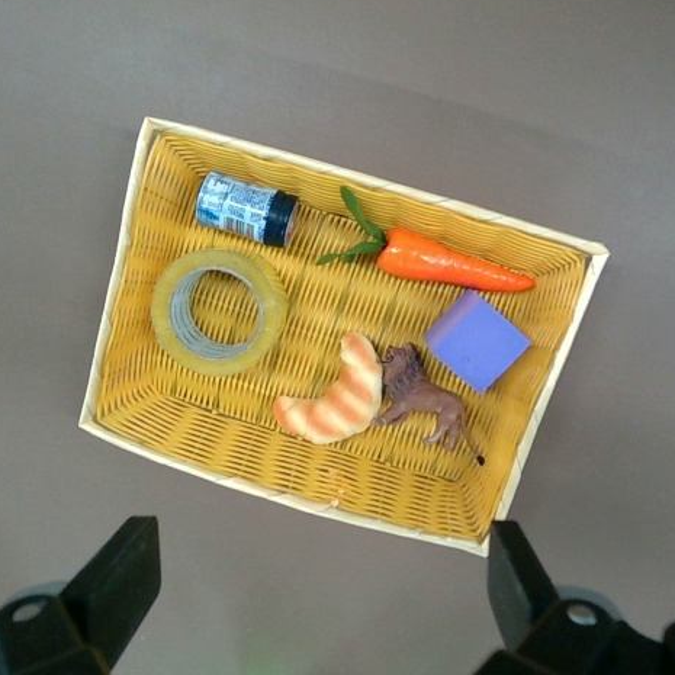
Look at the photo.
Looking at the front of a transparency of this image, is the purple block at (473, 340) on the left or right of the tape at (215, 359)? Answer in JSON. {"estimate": "right"}
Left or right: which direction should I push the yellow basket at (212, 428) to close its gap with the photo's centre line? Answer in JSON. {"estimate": "right"}
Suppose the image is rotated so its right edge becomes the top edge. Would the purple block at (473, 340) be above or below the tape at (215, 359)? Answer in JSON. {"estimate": "above"}
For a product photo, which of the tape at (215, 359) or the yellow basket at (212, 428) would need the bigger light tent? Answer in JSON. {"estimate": "the yellow basket"}
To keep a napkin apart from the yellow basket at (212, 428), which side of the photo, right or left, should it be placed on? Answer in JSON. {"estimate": "right"}
